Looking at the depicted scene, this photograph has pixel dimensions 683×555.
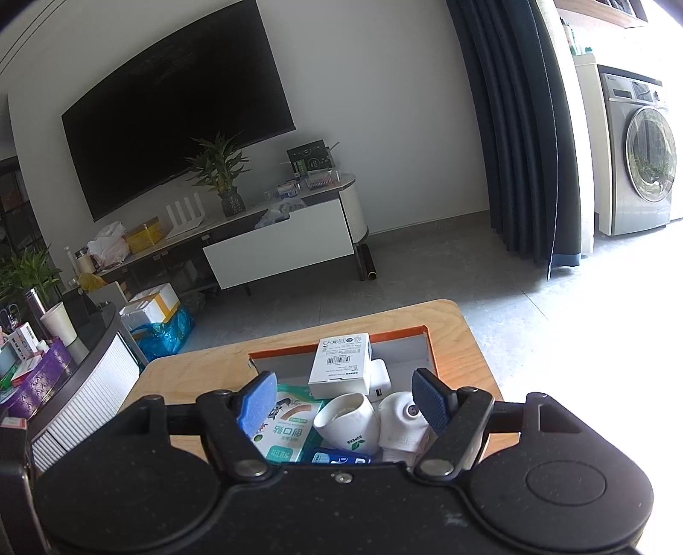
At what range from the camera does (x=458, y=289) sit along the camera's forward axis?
1.118m

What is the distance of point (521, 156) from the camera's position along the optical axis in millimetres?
951

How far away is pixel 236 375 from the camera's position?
42.7 centimetres

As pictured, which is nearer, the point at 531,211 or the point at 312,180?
the point at 531,211

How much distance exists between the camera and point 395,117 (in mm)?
1289

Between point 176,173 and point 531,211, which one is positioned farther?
point 176,173

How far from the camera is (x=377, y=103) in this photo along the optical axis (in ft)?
4.122

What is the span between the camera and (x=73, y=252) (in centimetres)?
153.0

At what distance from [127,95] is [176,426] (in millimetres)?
1835

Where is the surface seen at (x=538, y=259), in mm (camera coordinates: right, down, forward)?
(747, -156, 1051)

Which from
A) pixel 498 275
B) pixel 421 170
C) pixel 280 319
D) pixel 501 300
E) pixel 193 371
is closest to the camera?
pixel 193 371

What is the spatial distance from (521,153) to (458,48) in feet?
2.203

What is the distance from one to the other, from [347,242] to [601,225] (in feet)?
3.974

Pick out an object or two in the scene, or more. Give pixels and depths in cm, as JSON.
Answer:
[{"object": "TV cabinet", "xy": [278, 252], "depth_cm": 117.8}]

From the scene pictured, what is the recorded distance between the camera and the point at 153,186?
136.7cm

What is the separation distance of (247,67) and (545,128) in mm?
1236

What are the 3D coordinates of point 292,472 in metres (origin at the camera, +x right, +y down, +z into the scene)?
(-0.010, 0.034, 0.055)

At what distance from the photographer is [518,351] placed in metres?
0.781
